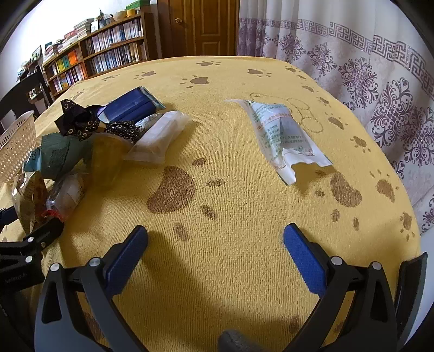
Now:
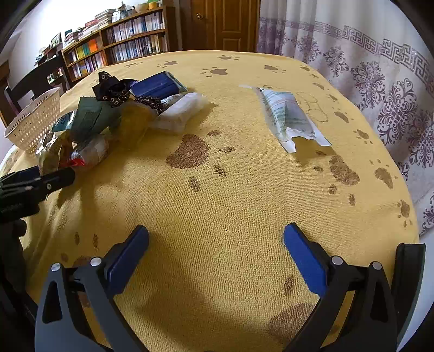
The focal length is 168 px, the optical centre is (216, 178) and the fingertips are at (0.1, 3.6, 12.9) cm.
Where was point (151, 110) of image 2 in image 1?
[124, 140]
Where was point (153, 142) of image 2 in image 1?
[132, 177]
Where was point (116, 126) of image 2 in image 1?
[90, 159]
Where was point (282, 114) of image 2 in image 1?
[277, 133]
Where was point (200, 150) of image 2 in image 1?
[184, 187]
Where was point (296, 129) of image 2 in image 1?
[292, 148]
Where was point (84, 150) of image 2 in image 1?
[57, 197]
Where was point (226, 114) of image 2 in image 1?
[211, 135]
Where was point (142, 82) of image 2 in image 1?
[115, 103]
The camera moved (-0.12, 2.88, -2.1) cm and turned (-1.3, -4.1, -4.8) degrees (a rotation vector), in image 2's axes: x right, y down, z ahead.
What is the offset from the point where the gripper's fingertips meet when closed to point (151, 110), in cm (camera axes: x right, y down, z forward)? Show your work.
Match in image 1: (124, 140)
Lens distortion: too large to triangulate
Depth by eye ≈ 15.8 cm
Right of the camera ≈ -6.9 cm
Down from the camera ≈ -7.2 cm
From the fingertips = (right, down, depth) − fingertips = (-6.9, -7.2, 15.8) − (0.1, 3.6, 12.9) = (-7.0, -10.8, 2.9) cm
Between the fingers? no
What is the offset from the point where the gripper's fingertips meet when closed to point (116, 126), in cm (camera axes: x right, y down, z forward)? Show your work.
Match in image 1: (90, 159)
Lens distortion: too large to triangulate
Depth by eye ≈ 17.5 cm
Right of the camera ≈ -12.4 cm
Down from the camera ≈ -6.4 cm
From the fingertips = (right, down, depth) − fingertips = (-12.4, -6.4, 17.5) − (0.1, 3.6, 12.9) = (-12.5, -10.0, 4.6) cm
Between the fingers? no
